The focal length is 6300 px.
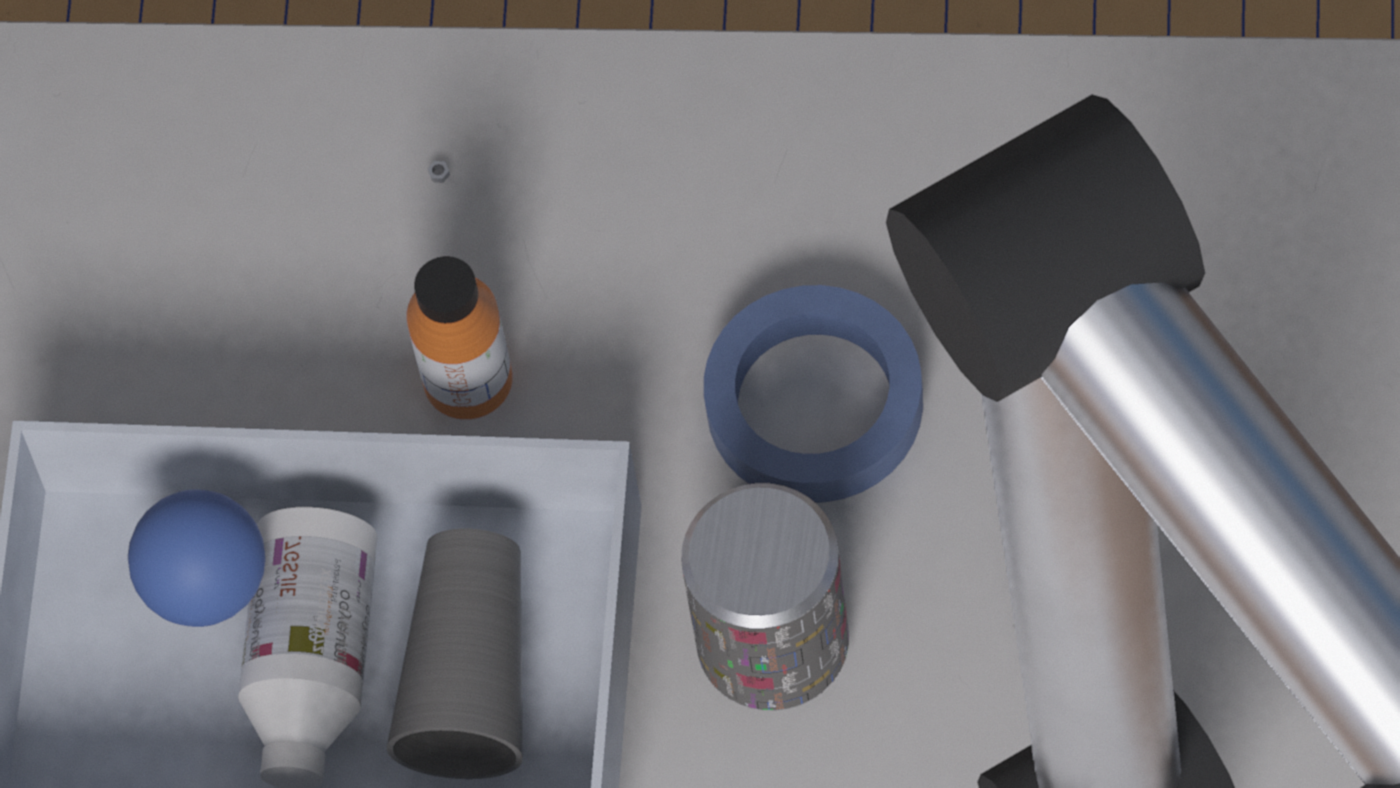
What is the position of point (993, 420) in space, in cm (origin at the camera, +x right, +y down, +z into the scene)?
(11.5, 1.0, 247.6)

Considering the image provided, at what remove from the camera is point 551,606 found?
306.6 centimetres

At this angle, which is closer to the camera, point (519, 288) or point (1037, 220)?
point (1037, 220)

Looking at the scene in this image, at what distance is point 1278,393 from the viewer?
10.139 ft

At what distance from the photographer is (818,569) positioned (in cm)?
294.7

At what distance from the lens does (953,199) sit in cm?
236.3

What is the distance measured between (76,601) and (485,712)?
9.23 inches

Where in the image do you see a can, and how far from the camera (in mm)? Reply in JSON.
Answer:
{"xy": [766, 596], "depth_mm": 2943}

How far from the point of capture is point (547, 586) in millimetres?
3071

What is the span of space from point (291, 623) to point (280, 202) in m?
0.266

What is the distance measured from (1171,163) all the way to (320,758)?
0.527 metres

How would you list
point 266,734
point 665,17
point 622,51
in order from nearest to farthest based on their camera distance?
point 266,734, point 622,51, point 665,17

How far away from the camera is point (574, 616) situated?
3063 millimetres

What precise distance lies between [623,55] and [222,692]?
1.298 feet

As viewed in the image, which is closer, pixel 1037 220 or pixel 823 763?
pixel 1037 220

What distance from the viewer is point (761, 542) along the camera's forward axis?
2955mm

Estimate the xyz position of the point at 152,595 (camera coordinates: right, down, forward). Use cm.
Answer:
(-26.0, 9.6, 299.8)

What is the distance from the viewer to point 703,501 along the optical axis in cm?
308.7
